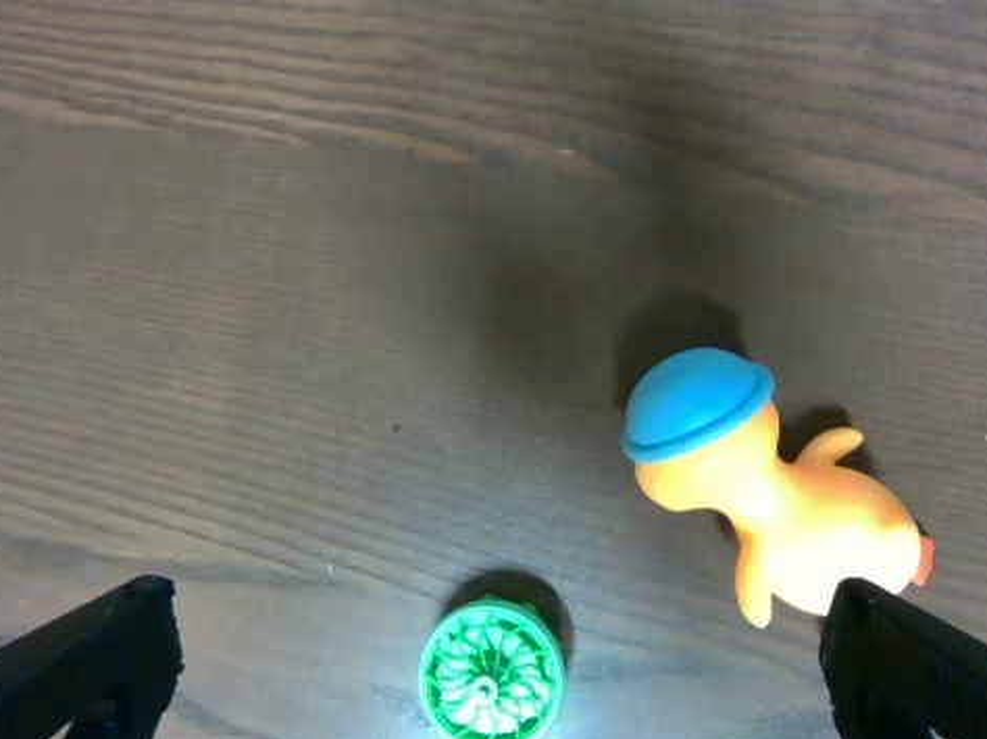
Q: If I wanted my jaws lined up with the blue cap near 704,392, how far would I slide sideways? Round it. Write numbers in words.
A: Right seven centimetres.
Q: How far forward must the end effector still travel before its fingertips draw even with the blue cap near 704,392? Round it. Write numbers in words.
A: Twelve centimetres.
